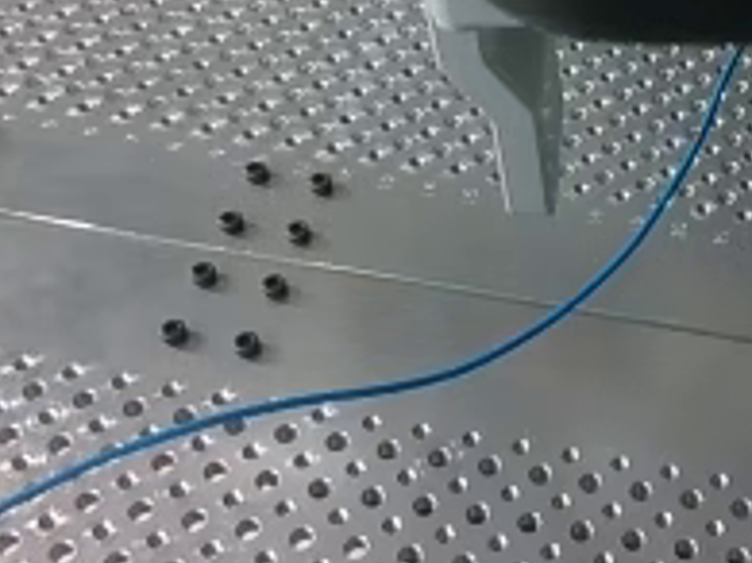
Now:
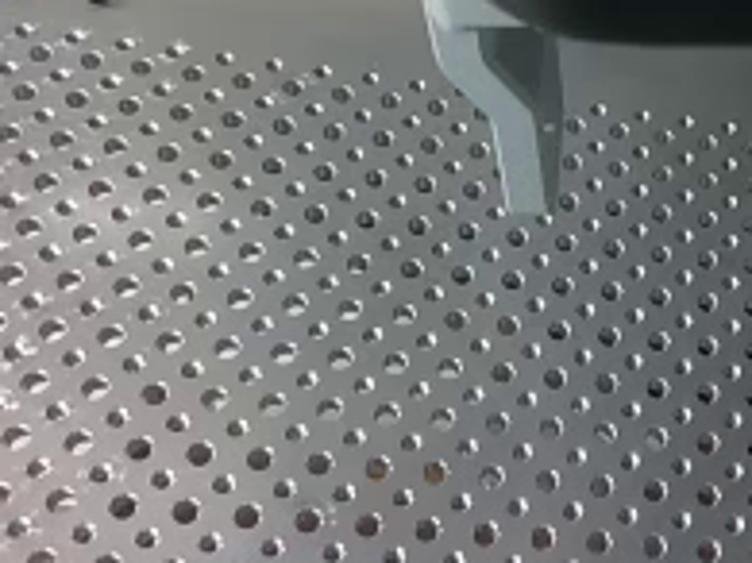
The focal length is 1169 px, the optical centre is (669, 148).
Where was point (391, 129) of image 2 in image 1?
[539, 511]
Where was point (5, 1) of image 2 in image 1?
[158, 357]
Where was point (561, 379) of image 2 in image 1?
out of view
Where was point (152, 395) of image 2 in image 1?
out of view
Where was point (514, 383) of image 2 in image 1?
out of view
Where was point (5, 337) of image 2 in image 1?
out of view
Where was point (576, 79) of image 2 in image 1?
[744, 450]
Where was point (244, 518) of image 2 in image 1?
out of view
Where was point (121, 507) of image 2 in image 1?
out of view
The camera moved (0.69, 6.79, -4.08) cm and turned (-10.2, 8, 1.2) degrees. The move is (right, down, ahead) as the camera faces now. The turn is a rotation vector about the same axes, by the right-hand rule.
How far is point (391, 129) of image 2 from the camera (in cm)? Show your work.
Same point in image 1: (539, 511)
Lens distortion: small
Corrected for the turn = (539, 511) rotated by (10.2, -8, -1.2) degrees = (384, 303)
Disparity in y = 303 - 129 = 174 px
Pixels from centre = 303 - 148 = 155 px
Depth = (focal length * move down - pixels from centre * move ahead) / disparity = (1169 * 6.79 - 155 * (-4.08)) / 174 = (7937.51 - (-632.4)) / 174 = 8569.91 / 174 = 49.3 cm
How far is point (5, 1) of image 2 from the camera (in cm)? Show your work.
Same point in image 1: (158, 357)
Lens distortion: small
Corrected for the turn = (158, 357) rotated by (10.2, -8, -1.2) degrees = (-37, 167)
Disparity in y = 167 - 1 = 166 px
Pixels from centre = 167 - 148 = 19 px
Depth = (focal length * move down - pixels from centre * move ahead) / disparity = (1169 * 6.79 - 19 * (-4.08)) / 166 = (7937.51 - (-77.52)) / 166 = 8015.03 / 166 = 48.3 cm
